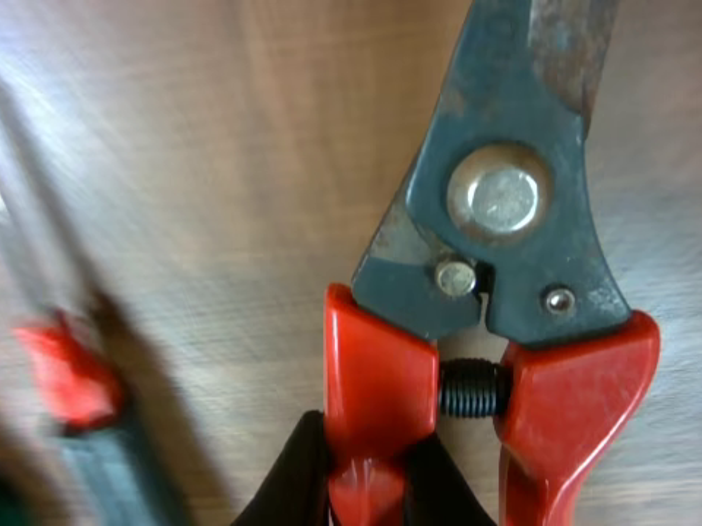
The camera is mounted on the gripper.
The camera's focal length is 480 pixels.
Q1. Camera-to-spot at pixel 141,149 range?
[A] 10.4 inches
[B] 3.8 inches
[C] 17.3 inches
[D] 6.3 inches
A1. [B] 3.8 inches

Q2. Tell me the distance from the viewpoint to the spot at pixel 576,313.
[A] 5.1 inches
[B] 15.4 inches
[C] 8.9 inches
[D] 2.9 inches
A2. [D] 2.9 inches

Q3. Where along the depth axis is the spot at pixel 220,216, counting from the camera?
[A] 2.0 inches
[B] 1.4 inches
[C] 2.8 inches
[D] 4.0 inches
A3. [D] 4.0 inches

